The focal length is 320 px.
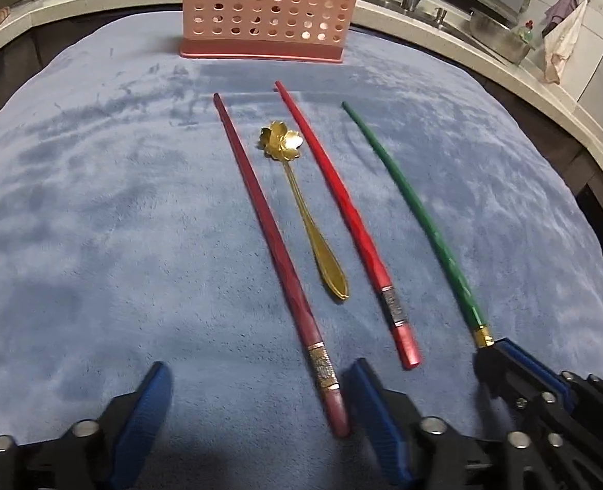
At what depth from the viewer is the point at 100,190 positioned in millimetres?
148

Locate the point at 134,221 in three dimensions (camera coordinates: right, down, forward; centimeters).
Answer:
(-8.2, -1.3, 14.2)

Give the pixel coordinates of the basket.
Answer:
[266, 1]

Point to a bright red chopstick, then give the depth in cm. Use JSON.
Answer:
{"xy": [345, 207], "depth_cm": 17.5}

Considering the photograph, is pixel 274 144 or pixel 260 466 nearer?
pixel 260 466

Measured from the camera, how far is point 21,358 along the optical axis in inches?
3.55

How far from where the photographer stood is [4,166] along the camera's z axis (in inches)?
5.63

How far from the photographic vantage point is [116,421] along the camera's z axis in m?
0.066

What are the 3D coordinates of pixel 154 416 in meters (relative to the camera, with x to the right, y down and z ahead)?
(-0.046, 0.054, 0.083)

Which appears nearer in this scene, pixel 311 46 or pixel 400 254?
pixel 400 254

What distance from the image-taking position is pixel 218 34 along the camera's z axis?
270 mm

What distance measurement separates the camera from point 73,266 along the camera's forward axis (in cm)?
11.9

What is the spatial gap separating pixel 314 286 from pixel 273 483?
0.088 meters

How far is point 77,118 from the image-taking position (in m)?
0.186

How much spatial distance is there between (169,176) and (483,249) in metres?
0.203

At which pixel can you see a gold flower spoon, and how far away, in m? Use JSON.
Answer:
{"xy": [303, 207], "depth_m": 0.173}

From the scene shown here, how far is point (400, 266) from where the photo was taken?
0.165 m

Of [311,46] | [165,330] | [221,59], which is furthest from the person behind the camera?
[311,46]

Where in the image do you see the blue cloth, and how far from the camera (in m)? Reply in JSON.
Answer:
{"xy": [51, 233], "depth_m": 0.125}

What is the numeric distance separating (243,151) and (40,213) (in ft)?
0.413

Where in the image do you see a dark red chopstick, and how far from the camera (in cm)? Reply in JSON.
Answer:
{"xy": [272, 249], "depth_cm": 15.0}

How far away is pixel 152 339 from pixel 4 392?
3.08 inches
